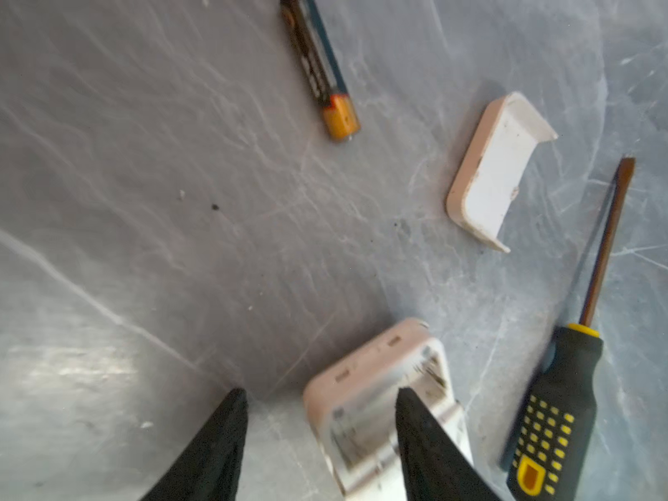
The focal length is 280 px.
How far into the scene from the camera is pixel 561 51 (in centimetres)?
14.0

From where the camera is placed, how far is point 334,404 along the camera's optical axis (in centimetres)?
9.5

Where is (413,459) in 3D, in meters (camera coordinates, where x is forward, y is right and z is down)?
(0.082, 0.022, 0.055)

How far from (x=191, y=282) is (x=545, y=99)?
17.6cm

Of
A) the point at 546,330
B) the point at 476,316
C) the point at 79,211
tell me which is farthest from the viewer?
the point at 546,330

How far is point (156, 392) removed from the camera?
89 millimetres

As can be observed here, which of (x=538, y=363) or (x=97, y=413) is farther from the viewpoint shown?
(x=538, y=363)

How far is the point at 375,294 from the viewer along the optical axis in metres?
0.117

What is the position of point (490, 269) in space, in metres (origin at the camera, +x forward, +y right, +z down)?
(0.142, 0.076, 0.008)

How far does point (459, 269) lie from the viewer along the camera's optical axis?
0.134 meters

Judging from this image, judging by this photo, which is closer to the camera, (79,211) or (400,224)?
(79,211)

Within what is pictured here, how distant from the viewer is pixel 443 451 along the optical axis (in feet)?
0.224

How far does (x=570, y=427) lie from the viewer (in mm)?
152

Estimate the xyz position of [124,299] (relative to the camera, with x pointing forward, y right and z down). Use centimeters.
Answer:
(8.1, -6.3, 1.4)

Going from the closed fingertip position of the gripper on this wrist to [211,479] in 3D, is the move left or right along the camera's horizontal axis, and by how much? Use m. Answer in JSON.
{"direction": "left", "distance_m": 0.024}

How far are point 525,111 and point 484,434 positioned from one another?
15.6 cm

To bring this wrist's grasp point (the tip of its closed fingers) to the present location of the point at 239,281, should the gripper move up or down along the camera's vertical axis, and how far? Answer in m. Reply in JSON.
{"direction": "up", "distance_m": 0.038}

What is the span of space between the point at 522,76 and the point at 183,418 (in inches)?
7.56

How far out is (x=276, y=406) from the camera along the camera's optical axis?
0.350ft

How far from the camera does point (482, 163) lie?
122mm

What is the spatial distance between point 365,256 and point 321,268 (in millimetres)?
19

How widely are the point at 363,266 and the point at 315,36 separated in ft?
0.244

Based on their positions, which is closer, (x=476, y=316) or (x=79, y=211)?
(x=79, y=211)

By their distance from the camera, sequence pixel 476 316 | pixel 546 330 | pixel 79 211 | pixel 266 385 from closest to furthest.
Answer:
pixel 79 211
pixel 266 385
pixel 476 316
pixel 546 330

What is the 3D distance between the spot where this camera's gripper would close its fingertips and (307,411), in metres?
0.007

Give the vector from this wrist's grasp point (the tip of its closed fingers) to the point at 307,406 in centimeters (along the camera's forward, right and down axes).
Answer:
(0.5, -0.4, 0.3)

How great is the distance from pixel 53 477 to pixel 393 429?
0.350 ft
